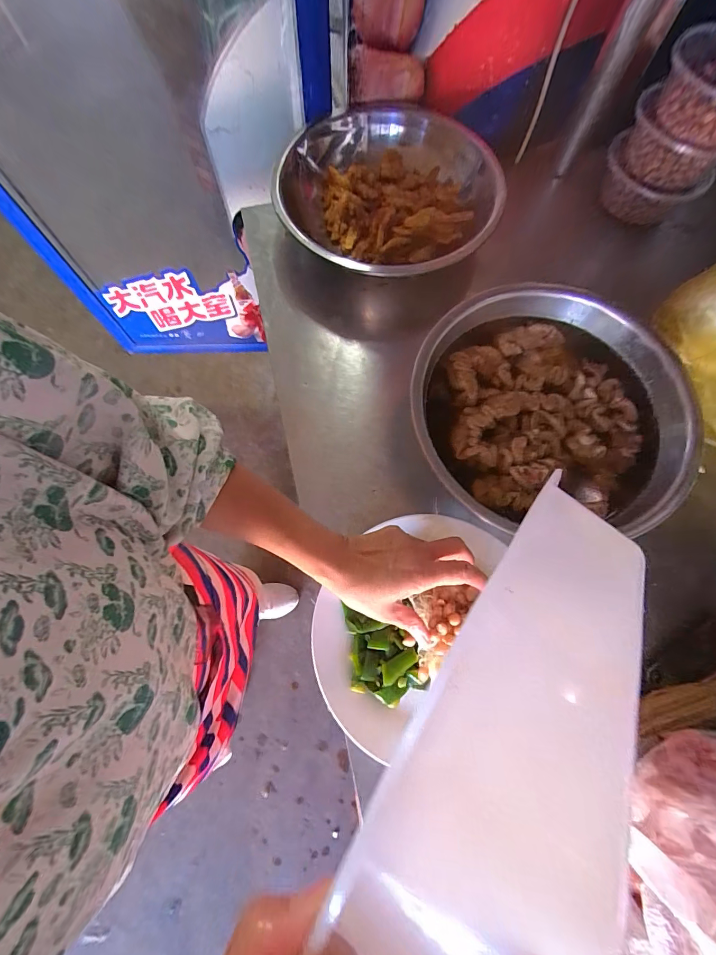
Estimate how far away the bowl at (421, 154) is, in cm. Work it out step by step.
Opposite edges: (271, 190), (505, 190)
Real span ~ 33.7 cm
Span in pixels = 505 - 271 = 234 px
Focal length ~ 380 px
Distance from the camera = focal length * real span / span in pixels = 380 * 33.7 / 234 = 54.7 cm
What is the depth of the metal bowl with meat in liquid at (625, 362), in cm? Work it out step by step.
Opposite edges: (410, 410), (699, 410)
Real span ~ 33.9 cm
Span in pixels = 699 - 410 = 289 px
Distance from the camera = focal length * real span / span in pixels = 380 * 33.9 / 289 = 44.6 cm
